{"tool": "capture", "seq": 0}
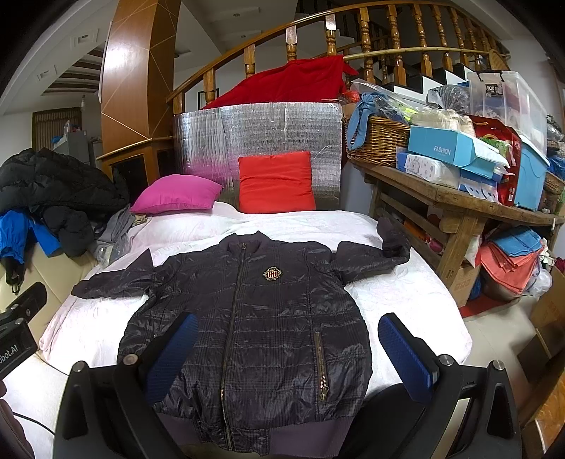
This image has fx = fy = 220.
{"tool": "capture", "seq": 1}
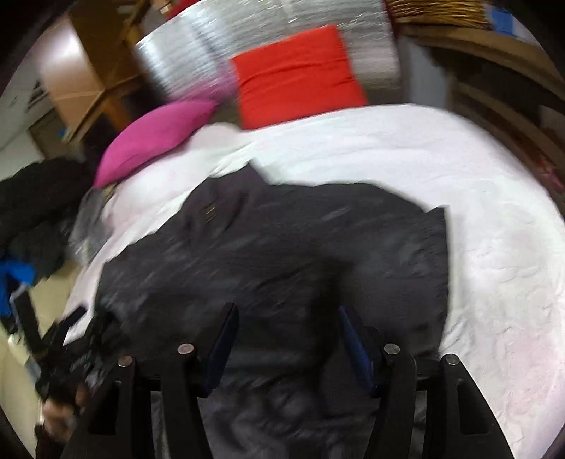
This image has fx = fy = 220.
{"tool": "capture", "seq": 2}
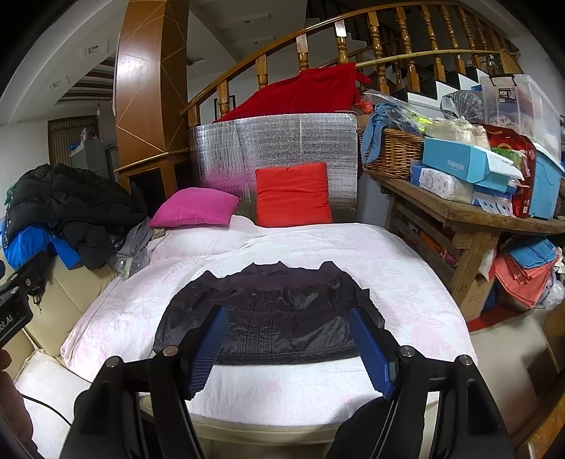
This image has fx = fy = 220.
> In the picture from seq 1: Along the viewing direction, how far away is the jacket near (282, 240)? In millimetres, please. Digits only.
227
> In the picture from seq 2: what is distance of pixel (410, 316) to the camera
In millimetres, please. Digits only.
471
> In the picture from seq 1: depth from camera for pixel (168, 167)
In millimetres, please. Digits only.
500
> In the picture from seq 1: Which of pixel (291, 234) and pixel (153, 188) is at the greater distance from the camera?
pixel (153, 188)
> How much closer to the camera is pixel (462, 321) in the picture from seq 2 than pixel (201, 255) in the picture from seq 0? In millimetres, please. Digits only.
212
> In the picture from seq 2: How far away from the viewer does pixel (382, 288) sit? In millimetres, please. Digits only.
581
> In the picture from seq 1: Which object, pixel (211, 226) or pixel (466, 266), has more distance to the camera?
pixel (211, 226)
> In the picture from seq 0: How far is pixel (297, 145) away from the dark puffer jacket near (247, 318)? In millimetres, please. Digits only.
1039
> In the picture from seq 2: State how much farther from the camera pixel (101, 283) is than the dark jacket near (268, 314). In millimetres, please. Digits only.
211
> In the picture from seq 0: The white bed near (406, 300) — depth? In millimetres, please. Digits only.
472
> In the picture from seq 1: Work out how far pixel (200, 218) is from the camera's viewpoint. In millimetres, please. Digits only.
320
